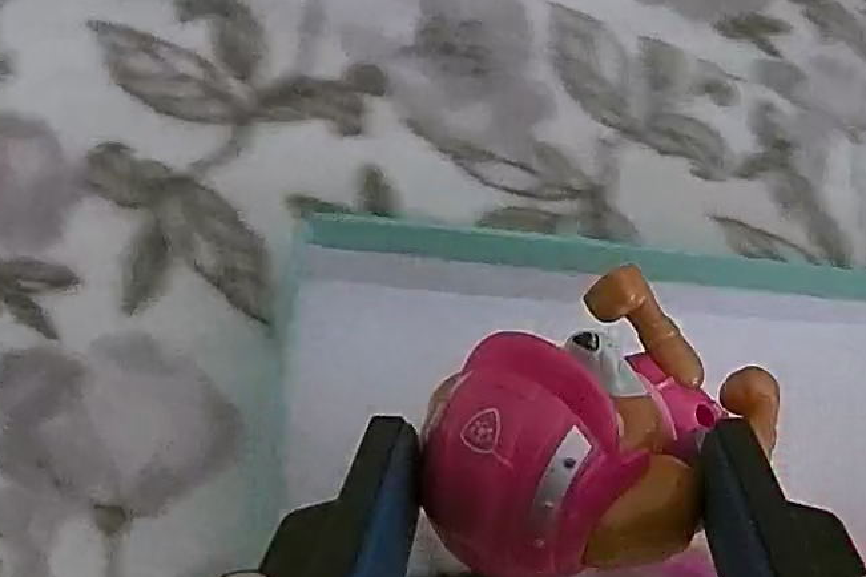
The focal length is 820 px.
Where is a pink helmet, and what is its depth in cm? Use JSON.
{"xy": [523, 436], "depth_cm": 9.9}
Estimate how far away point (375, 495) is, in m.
0.092
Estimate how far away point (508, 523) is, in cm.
9.7
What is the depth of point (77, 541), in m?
0.156
